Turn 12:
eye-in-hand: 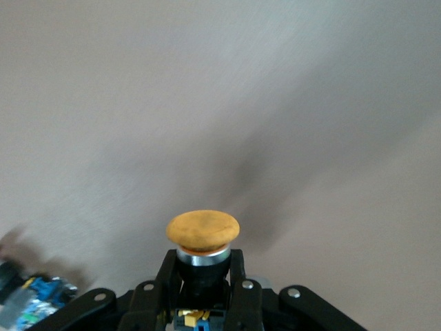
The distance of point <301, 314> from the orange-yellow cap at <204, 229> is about 2.2 in.
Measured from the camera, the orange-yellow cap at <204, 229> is 5.2 in away.
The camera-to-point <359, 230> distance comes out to 8.7 in.
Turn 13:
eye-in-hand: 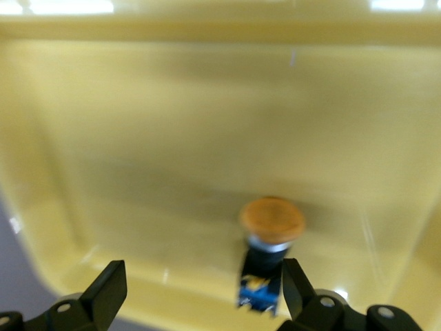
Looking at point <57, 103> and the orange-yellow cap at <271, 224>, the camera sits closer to the orange-yellow cap at <271, 224>.
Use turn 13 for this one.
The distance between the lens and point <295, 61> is 5.5 in.
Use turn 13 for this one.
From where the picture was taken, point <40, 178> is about 8.9 in away.
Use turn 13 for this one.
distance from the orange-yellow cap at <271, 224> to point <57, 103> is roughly 6.8 in
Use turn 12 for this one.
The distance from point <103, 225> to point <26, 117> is 3.9 in.
